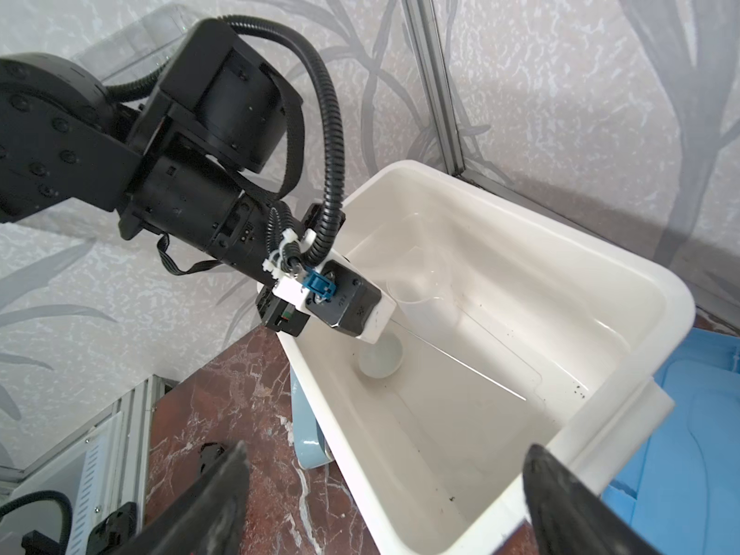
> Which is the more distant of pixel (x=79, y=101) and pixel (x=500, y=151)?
Pixel (x=500, y=151)
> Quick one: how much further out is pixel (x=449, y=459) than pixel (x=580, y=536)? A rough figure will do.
27 cm
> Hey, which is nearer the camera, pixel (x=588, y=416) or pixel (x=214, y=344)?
Pixel (x=588, y=416)
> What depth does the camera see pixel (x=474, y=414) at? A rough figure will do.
35 cm
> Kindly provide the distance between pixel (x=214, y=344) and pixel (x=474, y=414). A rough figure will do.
54 cm
